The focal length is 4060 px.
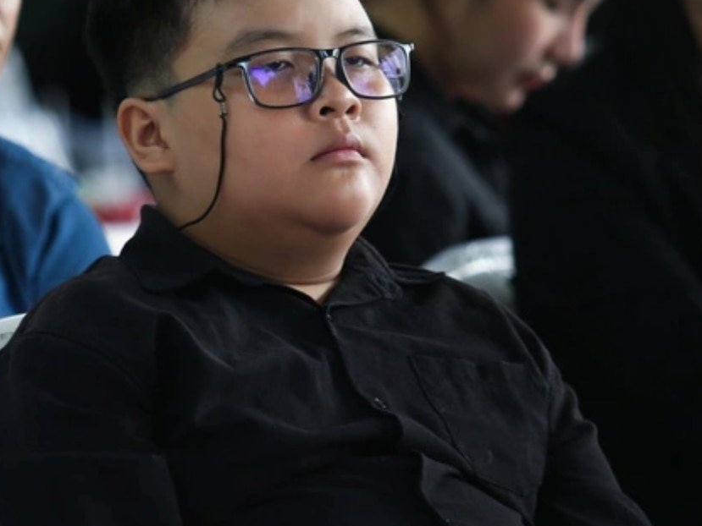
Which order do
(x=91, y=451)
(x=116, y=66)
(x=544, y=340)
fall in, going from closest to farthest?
(x=91, y=451) < (x=116, y=66) < (x=544, y=340)

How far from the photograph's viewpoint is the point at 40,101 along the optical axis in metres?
13.5

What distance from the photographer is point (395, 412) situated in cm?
421

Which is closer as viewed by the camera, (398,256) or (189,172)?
(189,172)

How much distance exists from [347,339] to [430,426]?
0.48 feet

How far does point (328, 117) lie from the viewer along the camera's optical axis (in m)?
4.29

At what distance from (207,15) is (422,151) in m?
2.39

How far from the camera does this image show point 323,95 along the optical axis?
4.28 metres

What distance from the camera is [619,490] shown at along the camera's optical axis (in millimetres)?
4520

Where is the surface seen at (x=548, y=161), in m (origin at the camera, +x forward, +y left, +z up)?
(5.81, -0.28, 0.14)

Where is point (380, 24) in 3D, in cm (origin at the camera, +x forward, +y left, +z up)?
(737, -5, 43)

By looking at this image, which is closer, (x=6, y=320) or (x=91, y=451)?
(x=91, y=451)

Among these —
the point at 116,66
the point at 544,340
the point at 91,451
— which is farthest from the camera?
the point at 544,340

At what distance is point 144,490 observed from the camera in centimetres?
395

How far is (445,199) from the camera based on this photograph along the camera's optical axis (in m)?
6.76

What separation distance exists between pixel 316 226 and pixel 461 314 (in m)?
0.36

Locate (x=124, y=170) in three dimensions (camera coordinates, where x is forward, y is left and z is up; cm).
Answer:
(1254, 70, 29)

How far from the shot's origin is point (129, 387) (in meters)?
4.05

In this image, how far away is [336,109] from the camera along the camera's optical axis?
4281mm

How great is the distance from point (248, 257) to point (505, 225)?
2.79 metres

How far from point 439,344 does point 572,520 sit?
0.24 metres

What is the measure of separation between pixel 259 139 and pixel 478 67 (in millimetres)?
3293

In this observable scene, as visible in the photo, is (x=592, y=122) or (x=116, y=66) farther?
(x=592, y=122)
